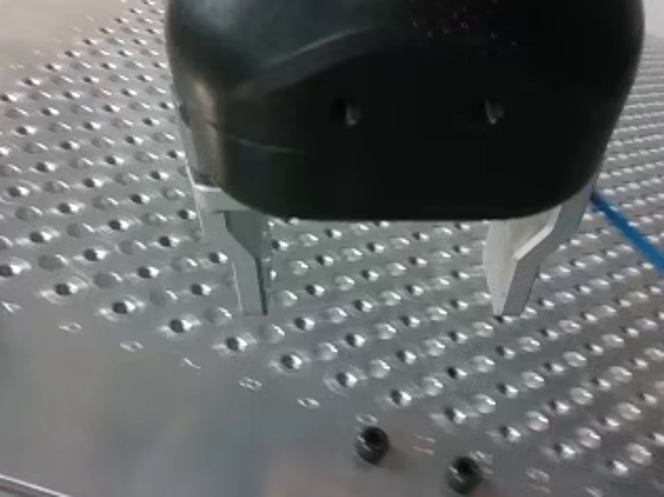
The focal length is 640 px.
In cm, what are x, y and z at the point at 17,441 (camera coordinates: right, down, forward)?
(-8.4, 5.2, 17.1)

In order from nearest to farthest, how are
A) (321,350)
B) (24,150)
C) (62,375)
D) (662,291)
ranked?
(62,375) < (321,350) < (24,150) < (662,291)

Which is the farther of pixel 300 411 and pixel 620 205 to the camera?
pixel 620 205

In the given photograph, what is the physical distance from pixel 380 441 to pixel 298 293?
7.0 centimetres

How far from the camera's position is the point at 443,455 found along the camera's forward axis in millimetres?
206

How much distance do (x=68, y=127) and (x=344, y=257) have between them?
0.139 m

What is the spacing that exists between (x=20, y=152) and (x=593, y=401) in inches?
9.88

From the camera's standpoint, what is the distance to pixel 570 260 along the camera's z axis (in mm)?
320

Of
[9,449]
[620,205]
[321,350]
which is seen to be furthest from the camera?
[620,205]

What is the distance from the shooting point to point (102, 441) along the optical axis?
178mm

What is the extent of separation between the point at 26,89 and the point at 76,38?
67 mm

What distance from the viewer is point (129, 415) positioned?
186 millimetres

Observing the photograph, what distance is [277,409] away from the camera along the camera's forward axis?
202 mm

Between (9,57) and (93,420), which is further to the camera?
(9,57)

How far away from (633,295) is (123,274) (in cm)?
23.6

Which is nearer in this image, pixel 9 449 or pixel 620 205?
pixel 9 449

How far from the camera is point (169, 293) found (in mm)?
229

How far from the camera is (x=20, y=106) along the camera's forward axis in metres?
0.293

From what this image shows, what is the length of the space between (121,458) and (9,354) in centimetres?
4.9

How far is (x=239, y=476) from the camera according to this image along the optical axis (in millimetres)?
181

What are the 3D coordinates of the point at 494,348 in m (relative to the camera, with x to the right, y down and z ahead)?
(0.065, 0.040, 0.254)

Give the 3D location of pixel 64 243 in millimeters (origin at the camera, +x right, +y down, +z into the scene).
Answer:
(-97, -2, 234)

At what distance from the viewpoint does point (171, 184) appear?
280 millimetres
